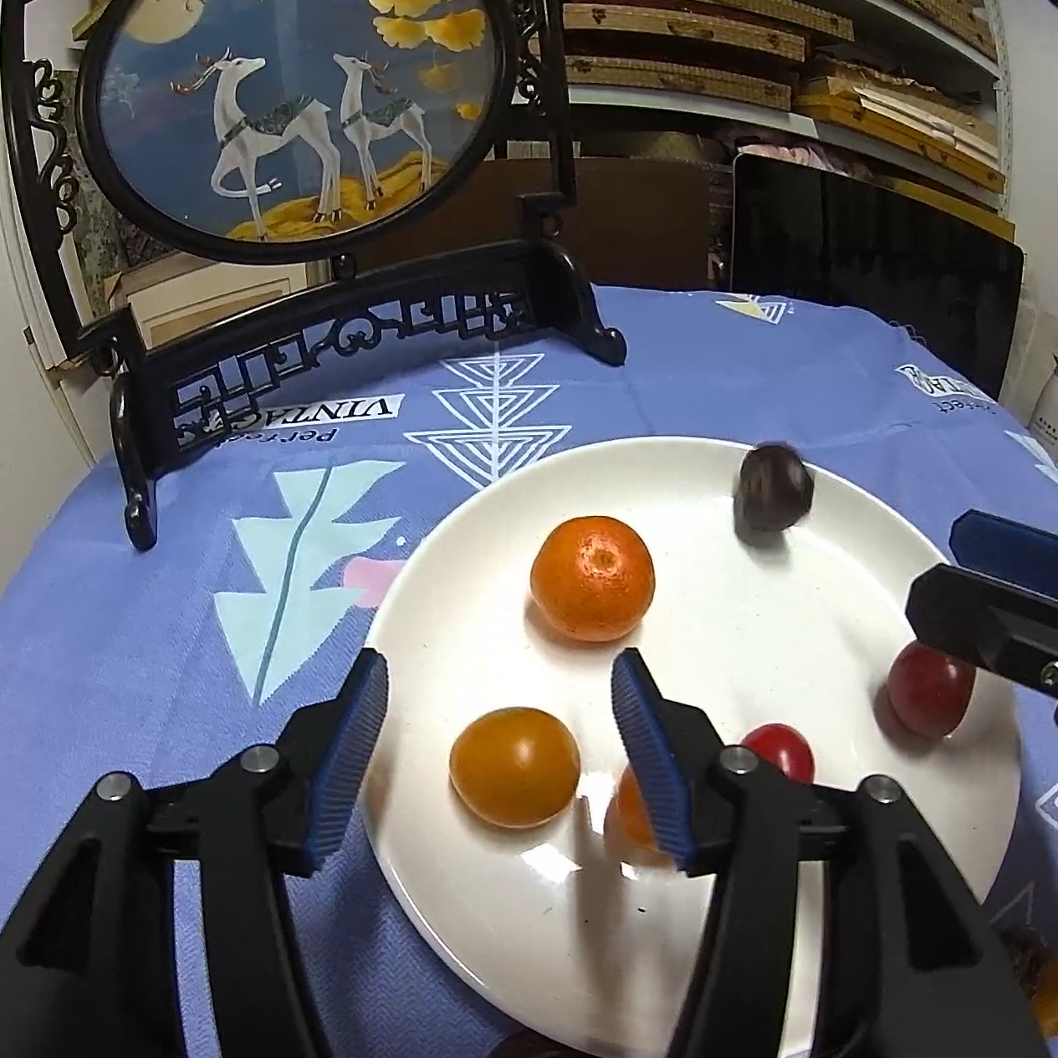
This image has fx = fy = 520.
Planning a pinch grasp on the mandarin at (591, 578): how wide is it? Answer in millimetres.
Approximately 45 mm.
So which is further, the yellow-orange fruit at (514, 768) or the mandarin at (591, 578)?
The mandarin.
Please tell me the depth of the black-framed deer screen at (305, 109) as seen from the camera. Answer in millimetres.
Approximately 231 mm.
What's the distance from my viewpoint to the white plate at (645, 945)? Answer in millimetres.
Approximately 111 mm.
